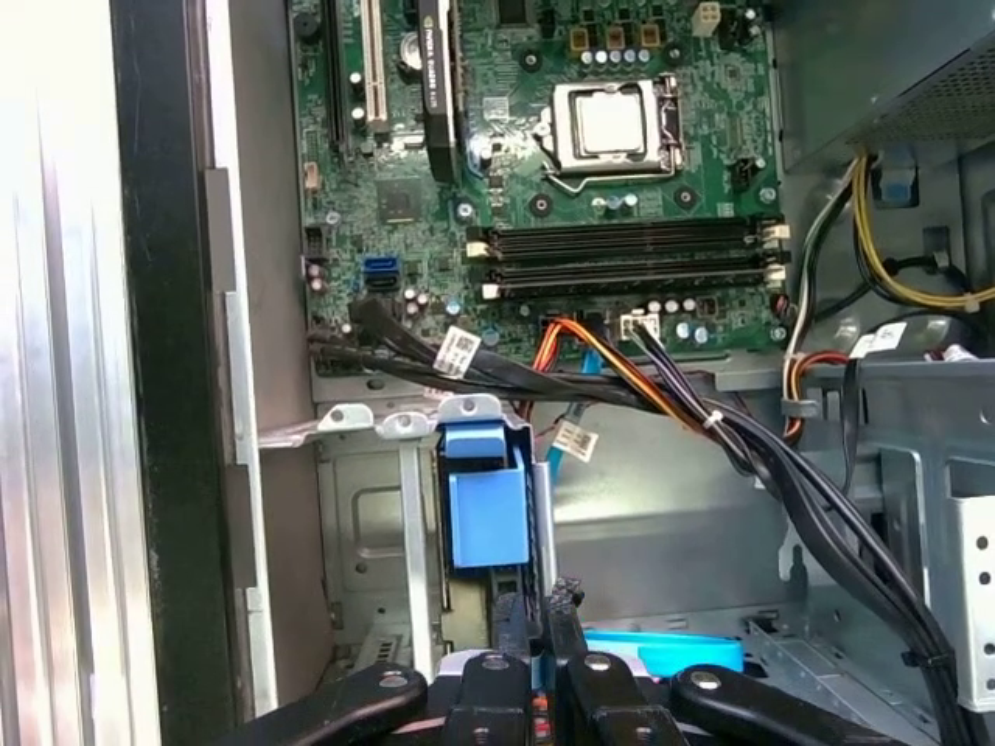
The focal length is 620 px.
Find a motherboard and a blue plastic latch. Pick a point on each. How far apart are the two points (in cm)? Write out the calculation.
Motherboard: at (520, 163), depth ~ 31.2 cm
Blue plastic latch: at (488, 501), depth ~ 17.0 cm
Difference in the image plane ~ 14.4 cm
Depth difference = 31.2 - 17.0 = 14.2 cm
Distance = sqrt(difference in the image plane**2 + depth difference**2) = sqrt(14.4**2 + 14.2**2) = 20.2 cm
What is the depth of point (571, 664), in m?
0.114
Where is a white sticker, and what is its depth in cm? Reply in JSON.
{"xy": [457, 350], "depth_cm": 23.9}
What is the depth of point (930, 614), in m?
0.205
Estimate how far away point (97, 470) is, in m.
0.319
